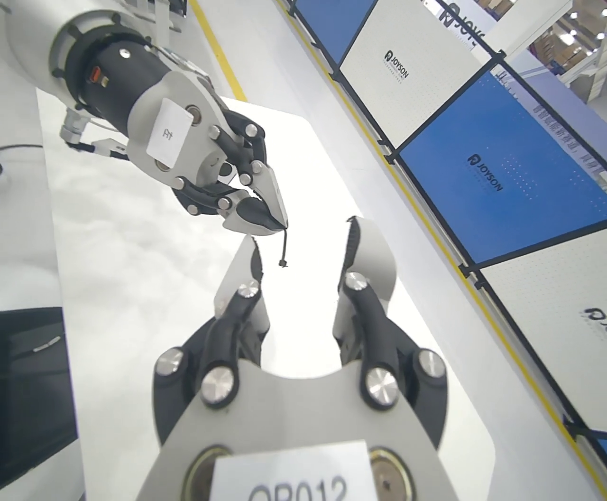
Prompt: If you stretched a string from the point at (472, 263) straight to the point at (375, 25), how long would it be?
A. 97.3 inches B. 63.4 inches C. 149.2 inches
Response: A. 97.3 inches

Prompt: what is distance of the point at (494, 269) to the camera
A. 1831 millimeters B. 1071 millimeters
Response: A. 1831 millimeters

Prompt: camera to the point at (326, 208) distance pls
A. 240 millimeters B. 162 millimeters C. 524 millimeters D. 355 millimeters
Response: C. 524 millimeters

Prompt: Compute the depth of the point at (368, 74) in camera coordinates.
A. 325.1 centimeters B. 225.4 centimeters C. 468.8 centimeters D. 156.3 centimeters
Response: B. 225.4 centimeters

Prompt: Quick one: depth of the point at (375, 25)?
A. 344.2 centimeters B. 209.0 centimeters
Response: B. 209.0 centimeters

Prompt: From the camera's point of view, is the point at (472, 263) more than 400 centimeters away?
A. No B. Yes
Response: A. No

